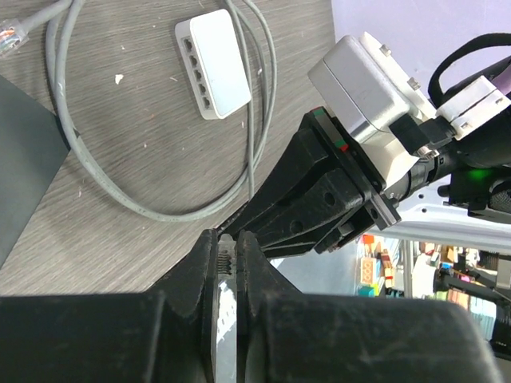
Only counting the approach direction, the small white box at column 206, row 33 is forward of the fingertip plane by 264 mm.
With respect to the fingers, the small white box is located on the left.
